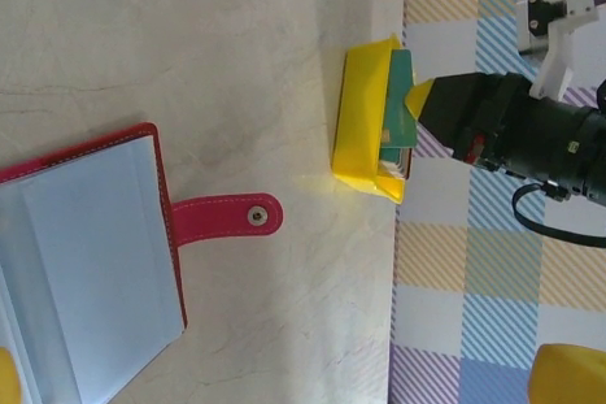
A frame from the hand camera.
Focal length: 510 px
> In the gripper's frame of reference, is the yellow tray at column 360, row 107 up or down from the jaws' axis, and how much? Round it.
The TCP, moving up or down in the gripper's frame to center on the yellow tray at column 360, row 107, needs to go 6 cm down.
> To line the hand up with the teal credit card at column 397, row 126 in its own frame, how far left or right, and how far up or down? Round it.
Shift 11 cm to the right and 7 cm down.
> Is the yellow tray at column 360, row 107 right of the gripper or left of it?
Going by the photo, right.
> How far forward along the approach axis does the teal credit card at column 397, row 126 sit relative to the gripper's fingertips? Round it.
33 cm more.
